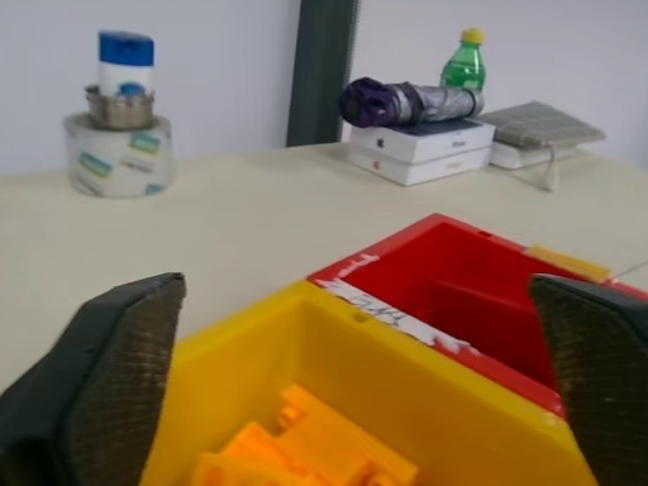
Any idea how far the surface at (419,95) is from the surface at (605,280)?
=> About 0.400 metres.
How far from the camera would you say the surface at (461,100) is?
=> About 0.663 metres.
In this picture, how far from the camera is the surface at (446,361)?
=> About 0.182 metres.
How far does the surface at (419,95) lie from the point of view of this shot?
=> About 0.594 metres.
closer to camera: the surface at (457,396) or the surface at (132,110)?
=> The surface at (457,396).
